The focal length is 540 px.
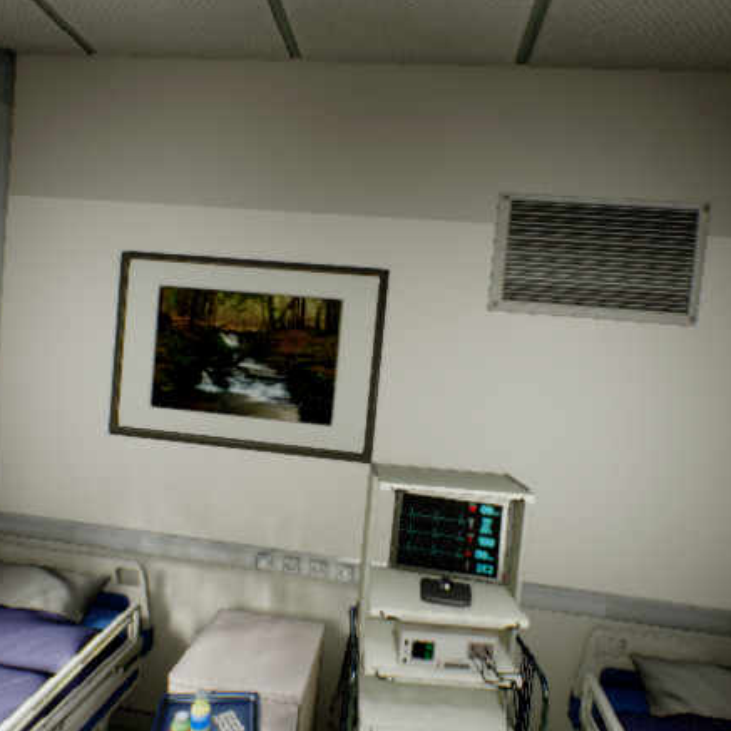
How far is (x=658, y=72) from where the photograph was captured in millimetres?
2378

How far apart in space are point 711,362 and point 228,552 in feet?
7.65

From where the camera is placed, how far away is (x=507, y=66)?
243cm

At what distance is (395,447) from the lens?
2.48 metres

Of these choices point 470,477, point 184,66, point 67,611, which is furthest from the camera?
point 184,66

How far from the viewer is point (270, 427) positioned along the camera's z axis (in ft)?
8.28

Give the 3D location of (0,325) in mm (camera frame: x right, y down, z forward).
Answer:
(-1847, -199, 2663)

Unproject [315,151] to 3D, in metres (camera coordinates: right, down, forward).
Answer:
(-0.24, -0.99, 2.51)

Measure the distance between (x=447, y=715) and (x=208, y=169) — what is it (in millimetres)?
2535

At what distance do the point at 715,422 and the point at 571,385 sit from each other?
24.3 inches

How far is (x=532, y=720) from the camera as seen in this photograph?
95.1 inches

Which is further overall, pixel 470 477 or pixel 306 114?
pixel 306 114

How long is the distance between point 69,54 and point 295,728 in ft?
10.4

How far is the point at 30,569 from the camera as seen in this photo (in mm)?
2420

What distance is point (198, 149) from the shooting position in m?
2.57

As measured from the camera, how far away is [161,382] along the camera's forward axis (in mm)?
2573

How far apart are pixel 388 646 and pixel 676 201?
2.18 metres

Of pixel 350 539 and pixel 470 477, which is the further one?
pixel 350 539

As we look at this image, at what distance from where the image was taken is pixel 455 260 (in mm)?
2454

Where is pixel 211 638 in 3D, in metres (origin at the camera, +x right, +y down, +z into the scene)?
(-0.66, 1.17, 2.24)

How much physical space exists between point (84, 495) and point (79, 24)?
7.10 ft

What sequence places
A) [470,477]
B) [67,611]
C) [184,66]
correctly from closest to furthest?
[470,477] → [67,611] → [184,66]

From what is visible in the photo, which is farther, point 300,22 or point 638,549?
point 638,549
